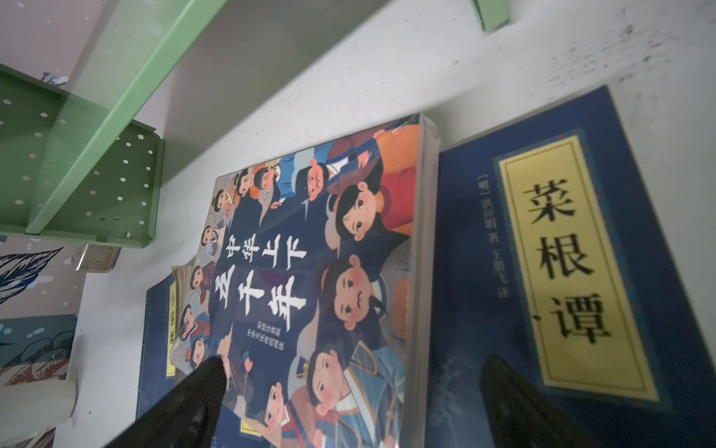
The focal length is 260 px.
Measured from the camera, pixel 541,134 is 4.8 inches away.
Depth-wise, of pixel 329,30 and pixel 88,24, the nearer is pixel 329,30.
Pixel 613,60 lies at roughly 5.2 inches from the camera.
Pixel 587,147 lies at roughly 4.4 inches from the camera.
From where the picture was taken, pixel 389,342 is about 4.7 inches away.
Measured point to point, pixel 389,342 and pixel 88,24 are 30.2 inches apart.
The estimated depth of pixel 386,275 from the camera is 5.0 inches.
